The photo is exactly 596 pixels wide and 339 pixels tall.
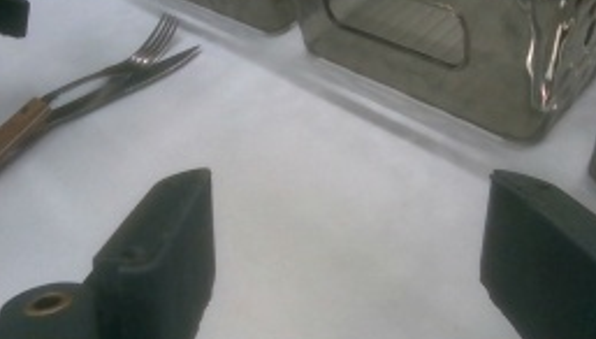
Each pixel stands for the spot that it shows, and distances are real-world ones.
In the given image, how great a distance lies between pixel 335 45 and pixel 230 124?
0.07m

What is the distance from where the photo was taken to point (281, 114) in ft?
0.91

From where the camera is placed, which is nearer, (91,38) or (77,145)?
(77,145)

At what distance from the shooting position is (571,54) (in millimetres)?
200

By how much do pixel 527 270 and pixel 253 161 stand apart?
18.4 cm

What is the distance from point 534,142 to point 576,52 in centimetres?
4.3

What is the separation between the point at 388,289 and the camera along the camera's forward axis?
196 millimetres

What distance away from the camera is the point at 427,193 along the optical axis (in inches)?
8.71

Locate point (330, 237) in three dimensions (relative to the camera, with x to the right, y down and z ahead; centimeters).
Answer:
(1.4, 2.9, 21.7)

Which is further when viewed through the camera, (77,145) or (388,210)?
(77,145)

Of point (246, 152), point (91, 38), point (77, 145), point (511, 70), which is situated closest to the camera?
point (511, 70)

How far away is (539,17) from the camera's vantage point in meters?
0.18

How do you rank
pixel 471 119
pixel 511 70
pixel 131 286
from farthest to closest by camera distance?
pixel 471 119, pixel 511 70, pixel 131 286

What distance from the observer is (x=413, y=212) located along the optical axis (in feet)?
0.71

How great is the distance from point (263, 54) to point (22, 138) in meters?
0.15

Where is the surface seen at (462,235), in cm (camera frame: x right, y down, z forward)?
(6.7, 2.7, 20.4)

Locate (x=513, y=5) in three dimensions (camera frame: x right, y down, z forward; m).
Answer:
(0.078, -0.059, 0.180)

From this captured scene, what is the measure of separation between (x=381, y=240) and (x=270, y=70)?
0.458 feet

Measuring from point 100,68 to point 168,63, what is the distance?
5.5 centimetres

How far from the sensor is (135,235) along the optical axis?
0.244ft

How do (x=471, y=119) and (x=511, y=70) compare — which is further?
(x=471, y=119)

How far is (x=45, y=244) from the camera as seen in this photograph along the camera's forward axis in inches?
9.87

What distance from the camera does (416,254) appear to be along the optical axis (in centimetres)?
20.3
